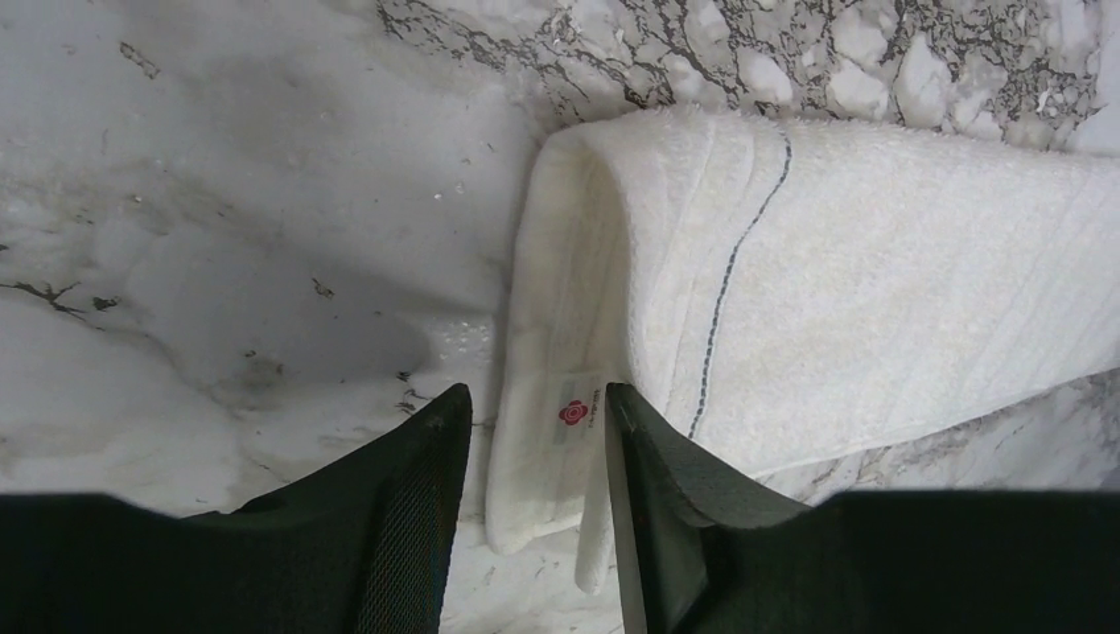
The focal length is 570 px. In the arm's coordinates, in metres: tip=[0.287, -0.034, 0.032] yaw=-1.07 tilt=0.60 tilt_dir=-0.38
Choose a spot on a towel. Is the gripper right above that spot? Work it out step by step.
Towel: pixel (838, 280)
Spot straight below the gripper: (511, 364)
Gap right in the image ≈ 0.126 m
Gap up in the image ≈ 0.002 m
Image right, in the arm's axes = (cos(yaw), sin(yaw)) = (cos(-1.07), sin(-1.07)) = (0.480, -0.877)
Image up, in the arm's axes = (-sin(yaw), cos(yaw)) = (0.877, 0.480)
Move = gap right * image right + gap up * image up = 0.126 * (0.480, -0.877) + 0.002 * (0.877, 0.480) = (0.062, -0.110) m
Goal = tip + move = (0.287, -0.034) + (0.062, -0.110) = (0.349, -0.144) m
Distance to move = sqrt(0.062^2 + (-0.110)^2) = 0.126 m
Lined up (within 0.02 m)? 0.126 >= 0.02, so no
